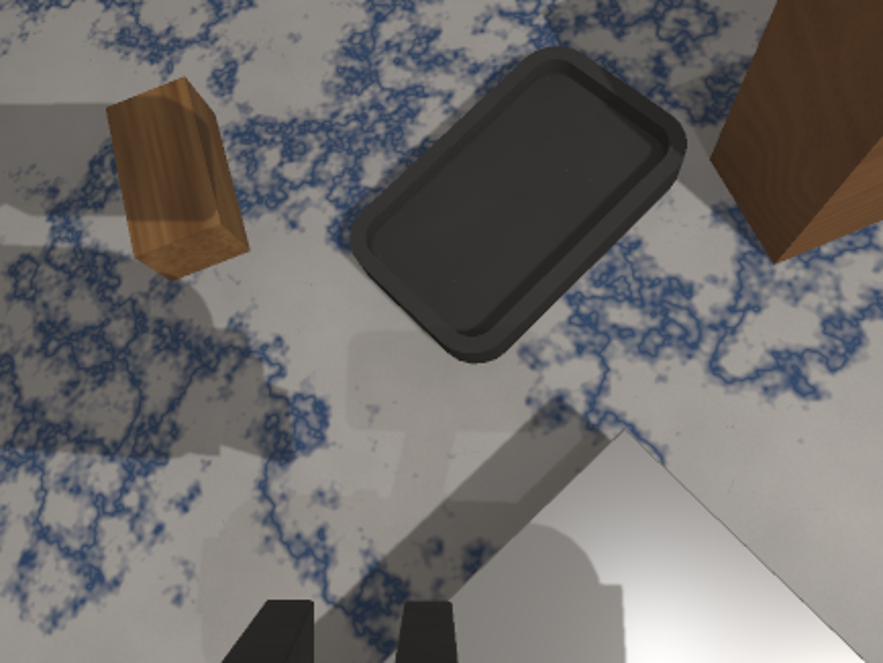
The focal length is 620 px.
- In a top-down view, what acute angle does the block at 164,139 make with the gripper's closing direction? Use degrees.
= 71
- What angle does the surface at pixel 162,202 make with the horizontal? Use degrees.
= 0
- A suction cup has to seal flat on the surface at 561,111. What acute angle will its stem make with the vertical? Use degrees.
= 0
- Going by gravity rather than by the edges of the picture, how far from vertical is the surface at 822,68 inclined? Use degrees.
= 0
